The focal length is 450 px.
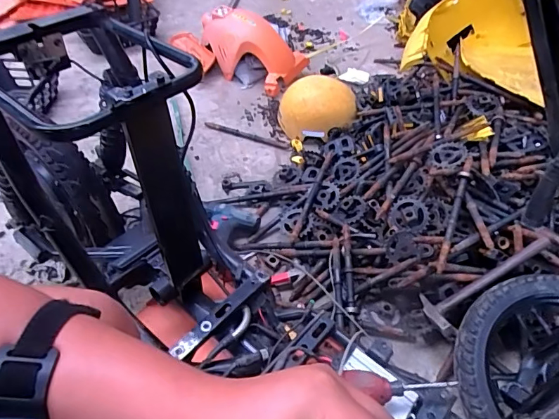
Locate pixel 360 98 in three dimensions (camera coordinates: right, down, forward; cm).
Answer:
(24.9, -34.2, 134.3)

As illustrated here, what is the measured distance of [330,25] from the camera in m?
1.981

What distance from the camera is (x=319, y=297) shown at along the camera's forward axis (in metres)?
0.977

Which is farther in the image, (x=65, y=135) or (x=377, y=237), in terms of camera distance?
(x=377, y=237)

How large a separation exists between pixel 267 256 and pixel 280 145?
413mm

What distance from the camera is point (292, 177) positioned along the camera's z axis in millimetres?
1173

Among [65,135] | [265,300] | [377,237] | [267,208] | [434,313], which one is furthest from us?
[267,208]

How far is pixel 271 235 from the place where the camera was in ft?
3.539

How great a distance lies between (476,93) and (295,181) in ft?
1.903

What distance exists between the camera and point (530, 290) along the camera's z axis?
0.846 metres

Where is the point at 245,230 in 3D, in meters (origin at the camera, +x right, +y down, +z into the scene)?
(-0.082, 0.047, 1.079)

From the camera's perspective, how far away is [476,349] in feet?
2.646

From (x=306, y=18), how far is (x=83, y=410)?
197.0cm

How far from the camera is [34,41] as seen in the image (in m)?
0.581

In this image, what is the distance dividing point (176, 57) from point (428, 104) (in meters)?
0.874

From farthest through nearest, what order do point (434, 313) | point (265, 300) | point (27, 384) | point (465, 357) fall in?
point (434, 313) → point (465, 357) → point (265, 300) → point (27, 384)

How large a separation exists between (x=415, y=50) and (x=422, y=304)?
60.0 cm

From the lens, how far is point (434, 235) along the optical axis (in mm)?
972

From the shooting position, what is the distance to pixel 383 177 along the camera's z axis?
106.5cm

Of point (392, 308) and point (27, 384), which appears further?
point (392, 308)

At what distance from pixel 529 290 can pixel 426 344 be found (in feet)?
0.724

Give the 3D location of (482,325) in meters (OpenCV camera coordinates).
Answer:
(0.365, 0.205, 0.826)

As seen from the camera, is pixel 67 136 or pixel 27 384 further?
pixel 67 136
